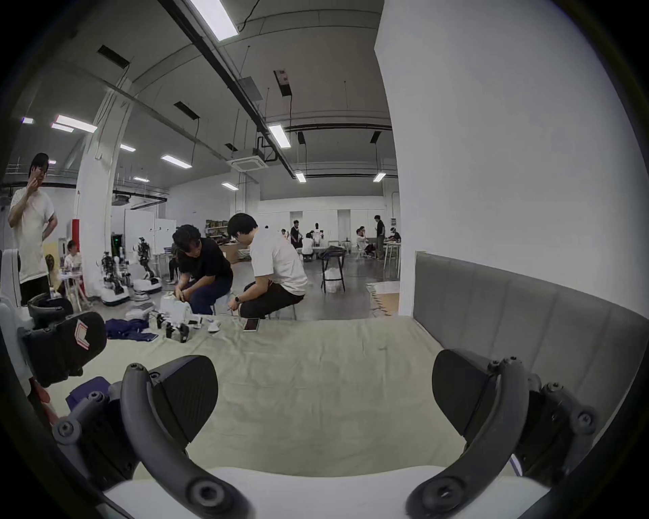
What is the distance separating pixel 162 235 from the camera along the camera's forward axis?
414.9 centimetres

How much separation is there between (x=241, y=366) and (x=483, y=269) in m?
0.93

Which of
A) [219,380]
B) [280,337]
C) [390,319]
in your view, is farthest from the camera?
[390,319]

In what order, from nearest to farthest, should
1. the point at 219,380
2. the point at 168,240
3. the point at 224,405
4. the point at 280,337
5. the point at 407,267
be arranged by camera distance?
the point at 224,405, the point at 219,380, the point at 280,337, the point at 407,267, the point at 168,240

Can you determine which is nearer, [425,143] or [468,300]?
[468,300]

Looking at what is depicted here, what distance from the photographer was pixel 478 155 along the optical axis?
46.8 cm

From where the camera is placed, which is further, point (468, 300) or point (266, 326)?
point (266, 326)

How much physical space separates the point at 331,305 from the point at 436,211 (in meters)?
2.13

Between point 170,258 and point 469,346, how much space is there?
5.69 m

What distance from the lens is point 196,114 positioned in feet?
13.65

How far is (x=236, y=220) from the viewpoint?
1338mm

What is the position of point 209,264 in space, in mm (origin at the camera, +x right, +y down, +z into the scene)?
(-950, 37, 1399)

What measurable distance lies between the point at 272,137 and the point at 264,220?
3801 mm

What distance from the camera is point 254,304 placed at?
4.004 ft

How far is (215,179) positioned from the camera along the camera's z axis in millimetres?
7647

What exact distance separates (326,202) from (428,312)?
23.917ft

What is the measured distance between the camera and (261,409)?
0.43m

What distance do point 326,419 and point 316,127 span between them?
17.298 feet

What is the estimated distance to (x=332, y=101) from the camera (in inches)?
181.73

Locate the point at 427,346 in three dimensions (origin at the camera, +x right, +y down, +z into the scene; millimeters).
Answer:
(448, 378, 710)

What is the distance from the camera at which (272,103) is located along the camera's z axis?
4558 mm

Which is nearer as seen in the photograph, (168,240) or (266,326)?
(266,326)

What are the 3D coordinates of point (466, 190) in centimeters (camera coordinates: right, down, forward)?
(55.4, -27.4, 59.0)
